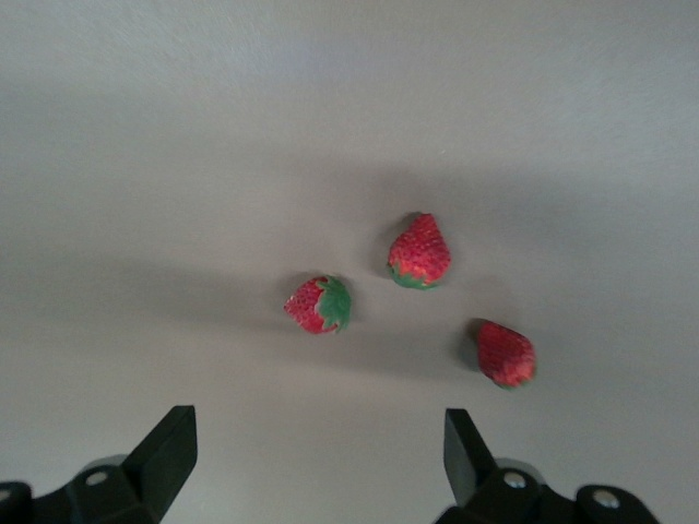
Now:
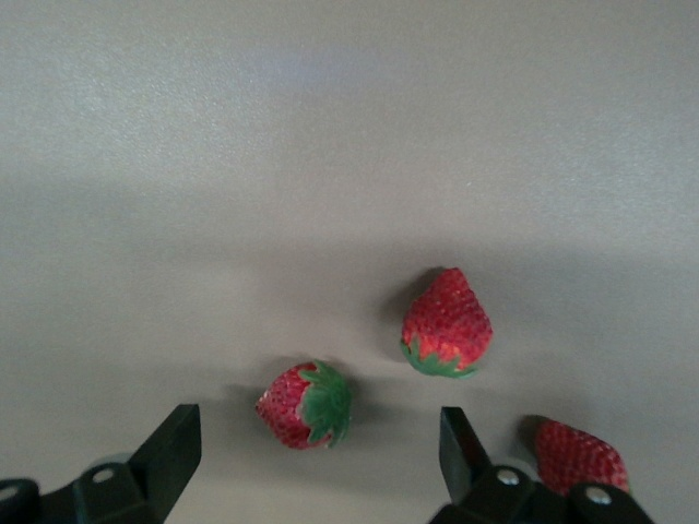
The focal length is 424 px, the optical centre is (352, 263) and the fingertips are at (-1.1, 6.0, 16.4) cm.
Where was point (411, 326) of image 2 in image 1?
[394, 254]
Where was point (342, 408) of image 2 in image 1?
[345, 308]
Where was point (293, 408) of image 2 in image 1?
[312, 306]
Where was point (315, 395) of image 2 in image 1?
[328, 298]
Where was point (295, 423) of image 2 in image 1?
[313, 316]
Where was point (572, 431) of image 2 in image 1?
[502, 329]
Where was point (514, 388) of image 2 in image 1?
[465, 298]
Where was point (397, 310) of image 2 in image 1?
[385, 241]
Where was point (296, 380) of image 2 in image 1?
[314, 288]
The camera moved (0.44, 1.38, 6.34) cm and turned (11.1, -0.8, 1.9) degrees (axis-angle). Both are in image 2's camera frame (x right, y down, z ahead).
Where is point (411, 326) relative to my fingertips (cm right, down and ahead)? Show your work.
In image 1: (394, 254)
Lens distortion: small
Without the rotation = (394, 254) rotated by (-11.1, 0.8, -1.9) degrees = (402, 335)
Shift in x = 402 − 411 = -9 px, too small to triangulate
Depth ≈ 14.9 cm
Right of the camera = (x − centre x) × depth / focal length = (411 − 352) × 14.9 / 424 = 2.1 cm
Down from the camera = (y − centre y) × depth / focal length = (326 − 263) × 14.9 / 424 = 2.2 cm
Offset = (right, down, depth) − fingertips = (2.1, 2.2, 14.9) − (-1.1, 6.0, 16.4) = (3.2, -3.8, -1.5) cm
Between the fingers? no
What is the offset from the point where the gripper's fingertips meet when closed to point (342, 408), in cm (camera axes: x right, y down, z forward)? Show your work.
In image 1: (345, 308)
Lens distortion: small, but the shift is too small to rely on once the turn is undone
Depth ≈ 15.6 cm
Right of the camera = (x − centre x) × depth / focal length = (342 − 352) × 15.6 / 424 = -0.4 cm
Down from the camera = (y − centre y) × depth / focal length = (408 − 263) × 15.6 / 424 = 5.3 cm
Offset = (right, down, depth) − fingertips = (-0.4, 5.3, 15.6) − (-1.1, 6.0, 16.4) = (0.7, -0.7, -0.8) cm
Between the fingers? yes
